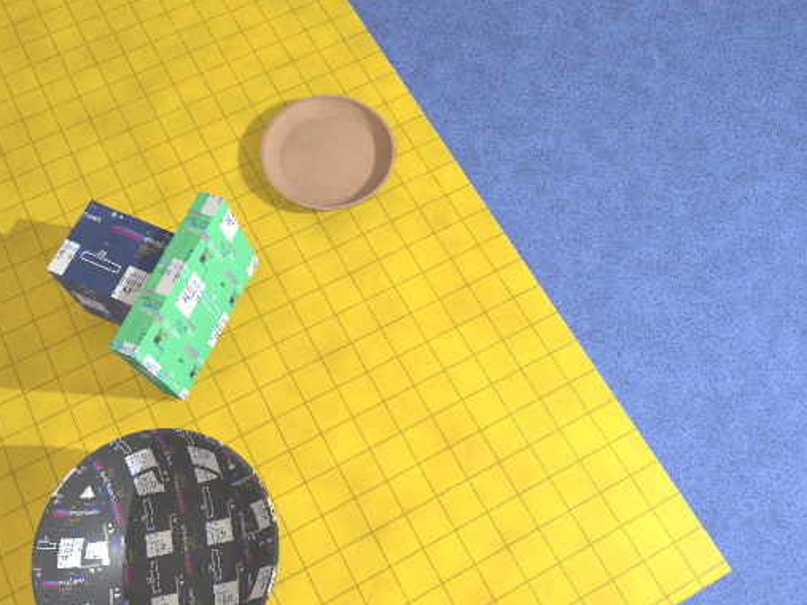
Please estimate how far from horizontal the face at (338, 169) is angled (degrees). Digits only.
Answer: 0
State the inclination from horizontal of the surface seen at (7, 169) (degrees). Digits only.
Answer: 0
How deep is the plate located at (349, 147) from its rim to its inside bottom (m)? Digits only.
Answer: 0.01
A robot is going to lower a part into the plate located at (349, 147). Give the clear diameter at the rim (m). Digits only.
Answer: 0.13
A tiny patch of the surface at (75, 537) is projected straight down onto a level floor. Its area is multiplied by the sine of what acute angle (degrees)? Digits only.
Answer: 32
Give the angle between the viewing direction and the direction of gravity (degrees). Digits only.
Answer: 23
